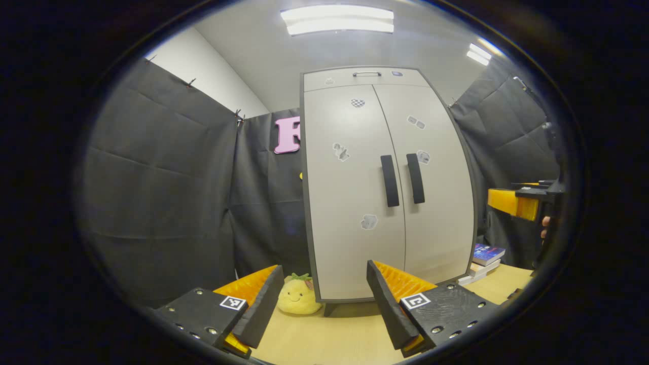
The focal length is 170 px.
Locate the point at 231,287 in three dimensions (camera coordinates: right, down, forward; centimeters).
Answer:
(-6.9, 8.7, 8.6)

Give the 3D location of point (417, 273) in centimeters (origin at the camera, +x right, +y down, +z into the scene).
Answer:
(27.7, 29.3, 35.3)

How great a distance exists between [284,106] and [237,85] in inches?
46.81

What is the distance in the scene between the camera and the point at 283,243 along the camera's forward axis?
977 mm

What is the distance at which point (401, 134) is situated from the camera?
0.424 meters

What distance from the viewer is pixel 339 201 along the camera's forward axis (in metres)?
0.432

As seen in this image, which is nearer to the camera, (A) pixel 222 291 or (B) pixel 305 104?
(A) pixel 222 291

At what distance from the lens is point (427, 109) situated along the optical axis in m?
0.404

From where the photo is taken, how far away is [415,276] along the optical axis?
353 mm

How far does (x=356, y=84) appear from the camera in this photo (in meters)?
0.485

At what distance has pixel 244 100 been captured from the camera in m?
1.871

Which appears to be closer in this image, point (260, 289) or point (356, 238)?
point (260, 289)

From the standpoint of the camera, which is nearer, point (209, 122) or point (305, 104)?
point (305, 104)

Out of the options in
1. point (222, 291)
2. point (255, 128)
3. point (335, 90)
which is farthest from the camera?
point (255, 128)

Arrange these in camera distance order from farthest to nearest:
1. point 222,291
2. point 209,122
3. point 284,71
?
point 284,71 → point 209,122 → point 222,291

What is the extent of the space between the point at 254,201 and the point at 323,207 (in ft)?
2.425

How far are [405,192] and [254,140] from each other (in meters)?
1.114

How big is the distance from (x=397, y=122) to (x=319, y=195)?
13.77 inches

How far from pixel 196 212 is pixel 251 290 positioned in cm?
89.9

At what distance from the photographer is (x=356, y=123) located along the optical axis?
0.455 meters

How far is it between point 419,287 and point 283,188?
100.6 cm

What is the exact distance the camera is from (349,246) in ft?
1.351

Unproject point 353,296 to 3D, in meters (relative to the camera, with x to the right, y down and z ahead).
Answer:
(0.096, 0.393, 0.390)
